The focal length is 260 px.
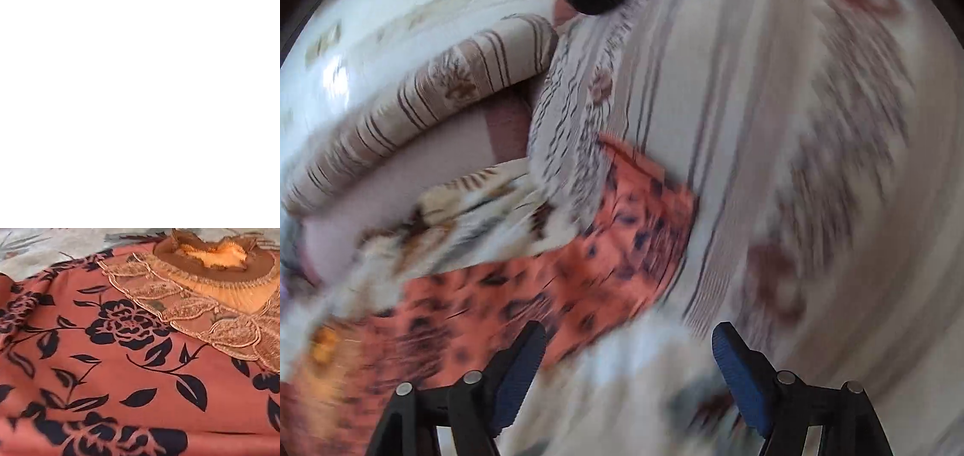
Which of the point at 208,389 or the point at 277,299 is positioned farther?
the point at 277,299

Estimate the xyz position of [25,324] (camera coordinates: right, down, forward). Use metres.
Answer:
(-0.110, -0.020, 0.237)

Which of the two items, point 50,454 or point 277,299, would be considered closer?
point 50,454

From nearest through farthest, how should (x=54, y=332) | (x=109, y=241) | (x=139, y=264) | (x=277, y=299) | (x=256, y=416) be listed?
(x=256, y=416)
(x=54, y=332)
(x=277, y=299)
(x=139, y=264)
(x=109, y=241)

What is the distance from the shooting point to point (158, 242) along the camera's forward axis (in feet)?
1.10

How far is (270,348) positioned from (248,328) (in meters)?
0.03

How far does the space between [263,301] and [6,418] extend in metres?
0.26

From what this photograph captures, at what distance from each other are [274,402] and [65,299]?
0.21m

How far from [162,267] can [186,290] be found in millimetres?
49

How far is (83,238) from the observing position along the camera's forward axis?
1.360ft

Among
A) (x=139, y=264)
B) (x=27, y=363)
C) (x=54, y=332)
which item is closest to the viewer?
(x=27, y=363)

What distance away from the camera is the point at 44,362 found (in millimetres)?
197

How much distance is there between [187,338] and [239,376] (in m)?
0.05

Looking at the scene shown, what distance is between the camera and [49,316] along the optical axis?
0.24 metres

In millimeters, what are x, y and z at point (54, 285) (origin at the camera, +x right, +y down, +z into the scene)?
(-96, -67, 285)

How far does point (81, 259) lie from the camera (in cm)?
35.0

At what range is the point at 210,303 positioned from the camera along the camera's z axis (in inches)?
9.77

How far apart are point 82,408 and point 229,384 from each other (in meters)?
0.10

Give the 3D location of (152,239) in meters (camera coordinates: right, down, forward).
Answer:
(0.023, -0.163, 0.394)

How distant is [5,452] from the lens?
13.6 cm

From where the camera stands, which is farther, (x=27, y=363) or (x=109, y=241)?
(x=109, y=241)

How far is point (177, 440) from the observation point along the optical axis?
0.407ft

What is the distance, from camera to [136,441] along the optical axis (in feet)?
0.41
